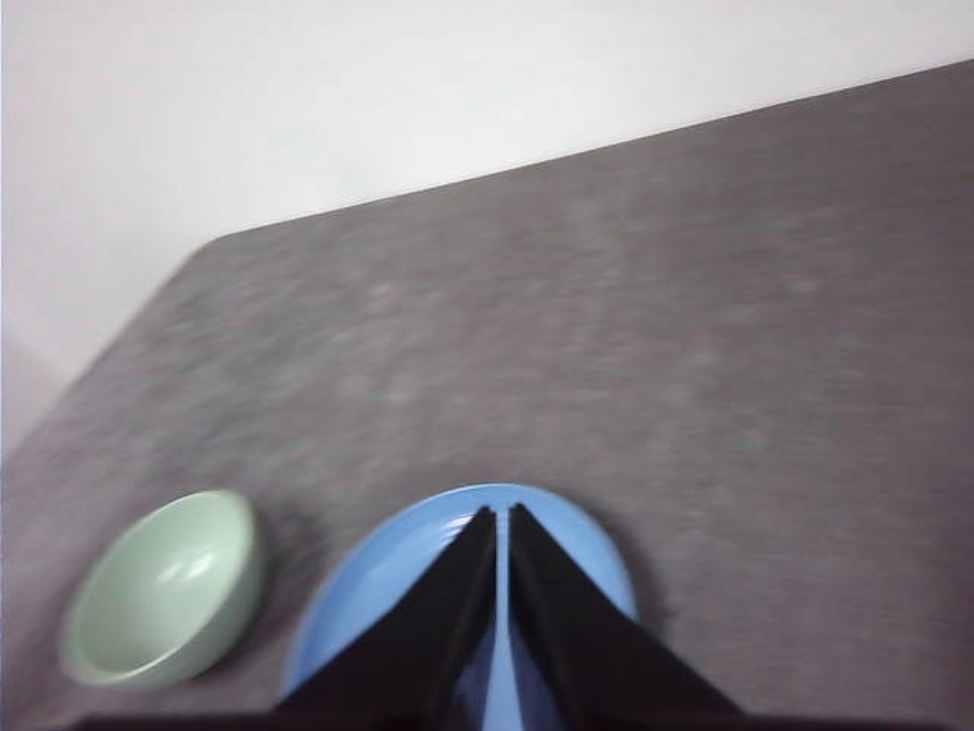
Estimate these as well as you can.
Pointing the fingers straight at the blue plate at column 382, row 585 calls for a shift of seven centimetres left and twenty-one centimetres down.
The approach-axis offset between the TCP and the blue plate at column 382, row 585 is twenty-four centimetres.
